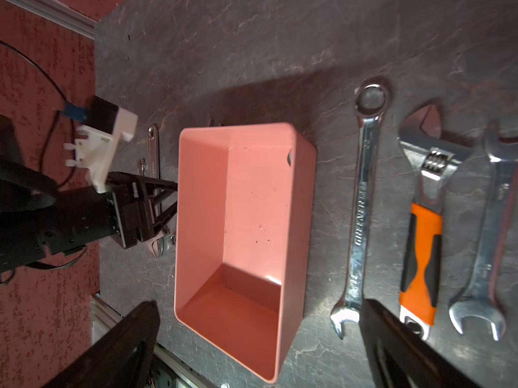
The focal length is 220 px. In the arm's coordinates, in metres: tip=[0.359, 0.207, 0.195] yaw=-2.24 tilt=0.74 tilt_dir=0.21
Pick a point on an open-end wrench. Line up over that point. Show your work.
Open-end wrench: pixel (510, 156)
Where the gripper would land: (350, 238)
Gap right in the image ≈ 0.118 m
Gap up in the image ≈ 0.076 m
Image right, in the arm's axes = (cos(yaw), sin(yaw)) = (cos(-2.24), sin(-2.24)) = (-0.620, -0.784)
Image up, in the arm's axes = (-sin(yaw), cos(yaw)) = (0.784, -0.620)
Move = gap right * image right + gap up * image up = 0.118 * (-0.620, -0.784) + 0.076 * (0.784, -0.620) = (-0.014, -0.140) m
New position = tip + move = (0.359, 0.207) + (-0.014, -0.140) = (0.345, 0.067) m
Distance to move = sqrt((-0.014)^2 + (-0.140)^2) = 0.141 m
Lined up to begin with (within 0.02 m)? 0.141 >= 0.02, so no
